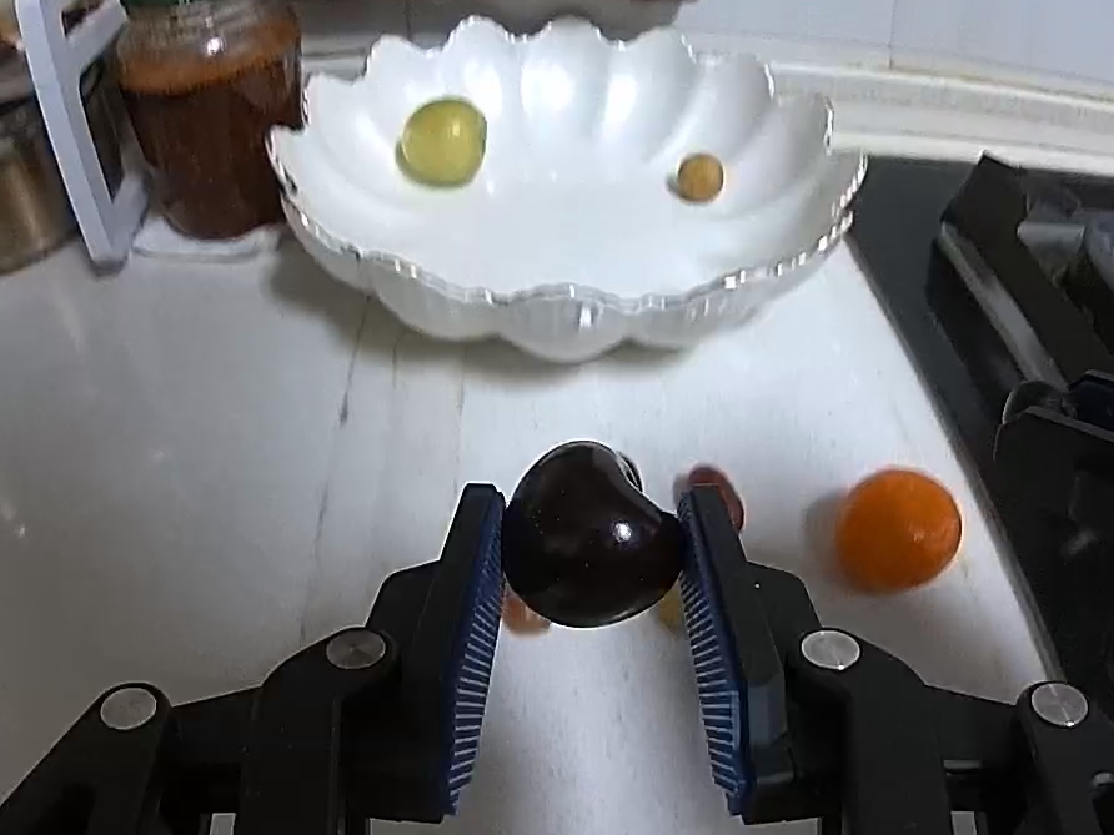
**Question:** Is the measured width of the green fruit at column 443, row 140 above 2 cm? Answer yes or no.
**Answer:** Yes.

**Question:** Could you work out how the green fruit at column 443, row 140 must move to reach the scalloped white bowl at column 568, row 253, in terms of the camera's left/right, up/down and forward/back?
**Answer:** 6.7 cm to the right, then 6.2 cm down, then 1.5 cm back.

